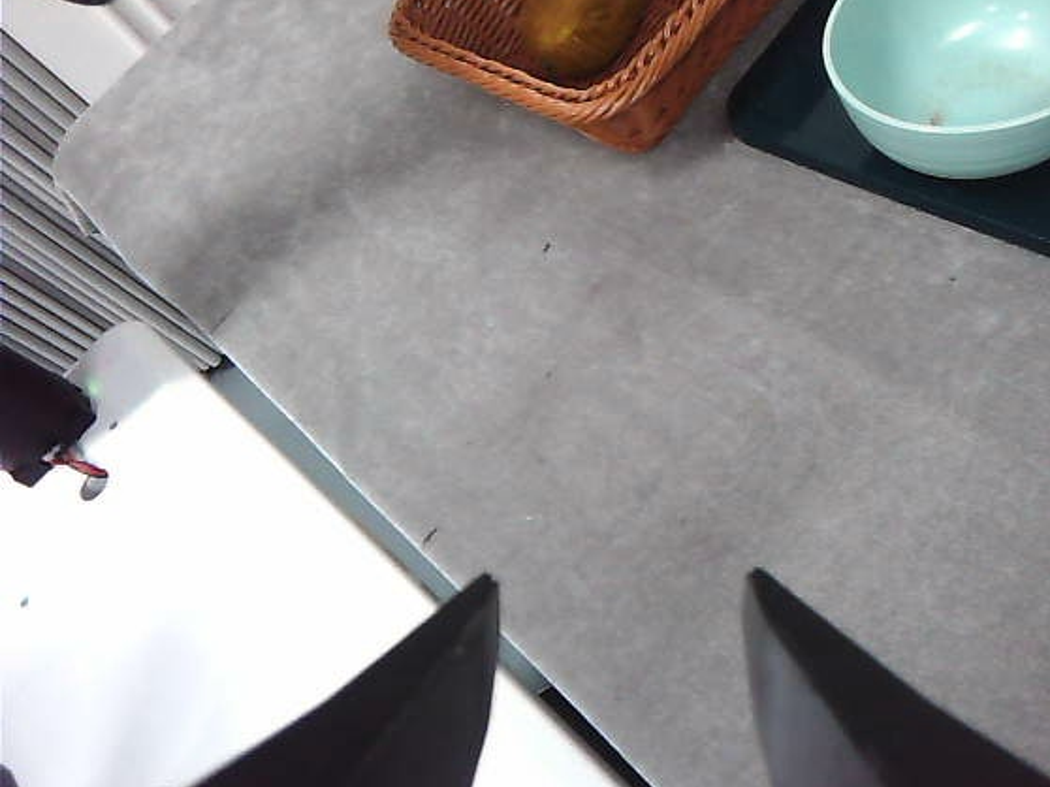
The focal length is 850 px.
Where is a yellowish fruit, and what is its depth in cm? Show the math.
Location: (580, 10)
Opposite edges: (520, 13), (642, 13)
Apparent size = 642 - 520 = 122 px
Physical size ~ 6.5 cm
Depth = focal length * physical size / apparent size = 850 * 6.5 / 122 = 45.3 cm
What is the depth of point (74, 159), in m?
0.669
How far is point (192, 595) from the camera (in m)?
0.415
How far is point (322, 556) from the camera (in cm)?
39.9
